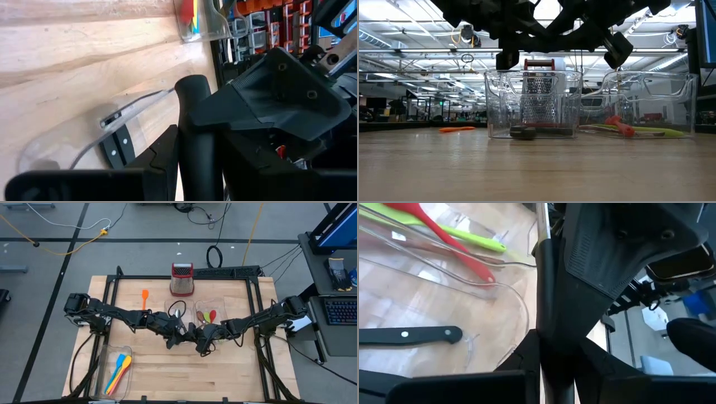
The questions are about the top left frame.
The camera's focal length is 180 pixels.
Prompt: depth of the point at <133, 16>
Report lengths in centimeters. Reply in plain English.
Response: I'd estimate 27.2 cm.

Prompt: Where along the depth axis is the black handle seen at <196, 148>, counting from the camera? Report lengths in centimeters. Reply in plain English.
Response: Close to 9.0 cm.

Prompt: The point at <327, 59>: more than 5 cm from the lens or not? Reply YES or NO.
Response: YES

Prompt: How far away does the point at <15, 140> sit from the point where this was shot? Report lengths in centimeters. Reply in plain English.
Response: It's about 15.5 cm away.

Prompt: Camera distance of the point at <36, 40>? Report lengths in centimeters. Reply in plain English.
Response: Looks like 16.8 cm.

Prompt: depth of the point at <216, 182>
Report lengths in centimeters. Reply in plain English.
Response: That's 8.8 cm.

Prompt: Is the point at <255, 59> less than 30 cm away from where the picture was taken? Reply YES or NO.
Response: NO

